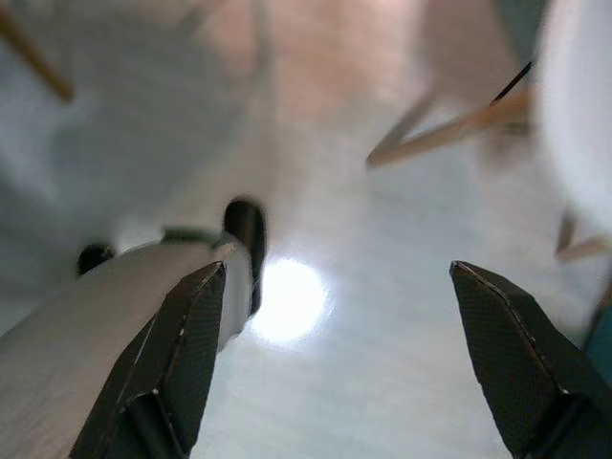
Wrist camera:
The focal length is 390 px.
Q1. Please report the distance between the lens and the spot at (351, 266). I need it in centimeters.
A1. Somewhere near 64.2 centimeters.

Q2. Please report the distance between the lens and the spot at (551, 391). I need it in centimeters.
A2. Somewhere near 6.8 centimeters.

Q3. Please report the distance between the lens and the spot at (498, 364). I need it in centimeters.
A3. Somewhere near 8.5 centimeters.

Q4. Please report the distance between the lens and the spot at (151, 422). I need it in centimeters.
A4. Somewhere near 7.0 centimeters.

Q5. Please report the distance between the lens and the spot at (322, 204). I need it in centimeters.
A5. Somewhere near 63.5 centimeters.

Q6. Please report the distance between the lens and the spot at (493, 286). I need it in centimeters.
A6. Somewhere near 9.1 centimeters.

